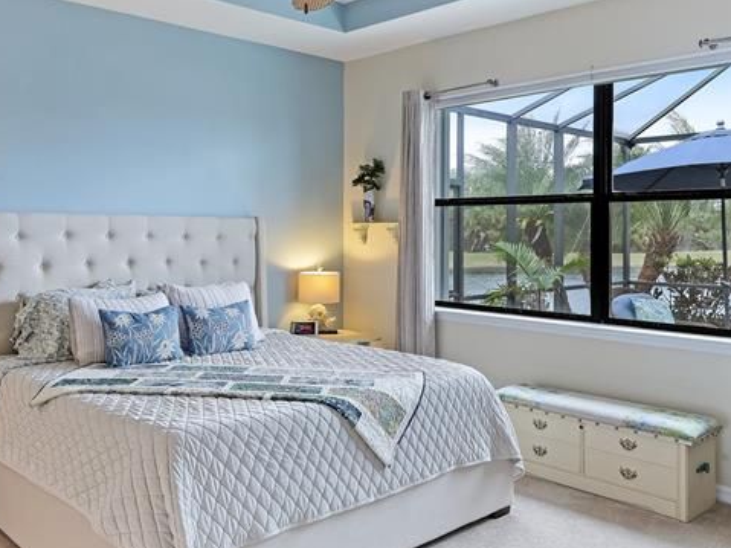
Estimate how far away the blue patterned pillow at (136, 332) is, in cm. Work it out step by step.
Endpoints: (103, 338), (179, 331)
Real size: about 36.3 cm
Size in the image = sqrt((179 - 103)^2 + (338 - 331)^2) = 76 px
Focal length: about 730 px
Distance from the camera = focal length * real size / size in the image = 730 * 36.3 / 76 = 348.7 cm
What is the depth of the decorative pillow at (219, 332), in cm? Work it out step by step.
Endpoints: (181, 328), (257, 328)
Real size: about 39.6 cm
Size in the image = 257 - 181 = 76 px
Distance from the camera = focal length * real size / size in the image = 730 * 39.6 / 76 = 380.4 cm
